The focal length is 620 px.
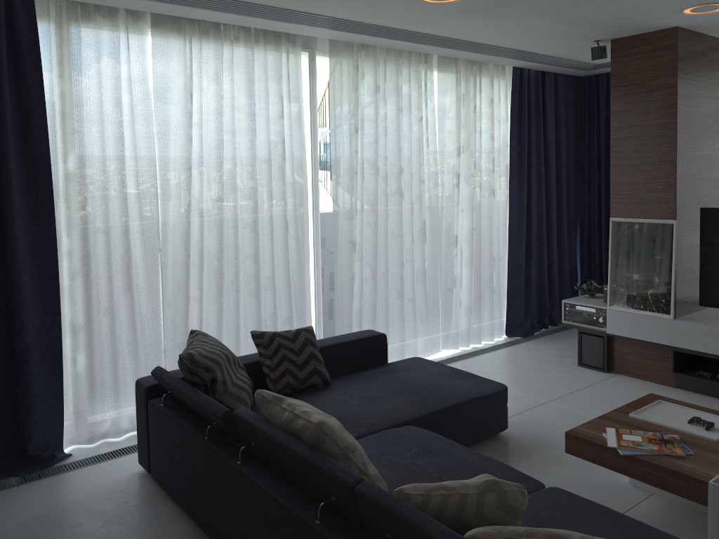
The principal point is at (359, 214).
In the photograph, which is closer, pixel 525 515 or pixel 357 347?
pixel 525 515

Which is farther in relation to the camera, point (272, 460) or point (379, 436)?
point (379, 436)

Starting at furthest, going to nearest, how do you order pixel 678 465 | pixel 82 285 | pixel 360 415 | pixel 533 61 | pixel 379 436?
pixel 533 61 → pixel 82 285 → pixel 360 415 → pixel 379 436 → pixel 678 465

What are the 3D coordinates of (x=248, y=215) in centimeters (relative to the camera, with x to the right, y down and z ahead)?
(-76, 1, 424)

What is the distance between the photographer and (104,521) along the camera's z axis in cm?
283

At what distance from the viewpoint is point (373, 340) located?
411 centimetres

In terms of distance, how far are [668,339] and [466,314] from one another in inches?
66.1

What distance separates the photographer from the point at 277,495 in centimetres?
217

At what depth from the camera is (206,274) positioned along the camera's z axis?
162 inches

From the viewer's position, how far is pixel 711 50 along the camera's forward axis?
15.2 feet

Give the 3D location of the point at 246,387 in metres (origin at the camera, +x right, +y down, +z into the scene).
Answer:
(-0.56, 0.87, 3.10)

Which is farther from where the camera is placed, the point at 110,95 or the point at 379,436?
the point at 110,95

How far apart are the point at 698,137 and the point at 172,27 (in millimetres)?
3766

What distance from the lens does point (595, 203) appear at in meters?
6.41

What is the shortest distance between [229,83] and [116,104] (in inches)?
30.6

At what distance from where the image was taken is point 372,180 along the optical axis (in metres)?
4.82

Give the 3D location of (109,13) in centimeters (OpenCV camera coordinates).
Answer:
(-146, -117, 362)

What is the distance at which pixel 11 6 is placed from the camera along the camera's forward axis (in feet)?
10.7

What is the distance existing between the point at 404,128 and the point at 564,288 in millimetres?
2652

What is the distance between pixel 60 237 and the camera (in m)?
3.50

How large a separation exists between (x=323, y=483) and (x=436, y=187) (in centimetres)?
348

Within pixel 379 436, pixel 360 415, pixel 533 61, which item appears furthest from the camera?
pixel 533 61

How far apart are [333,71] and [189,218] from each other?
1.54m
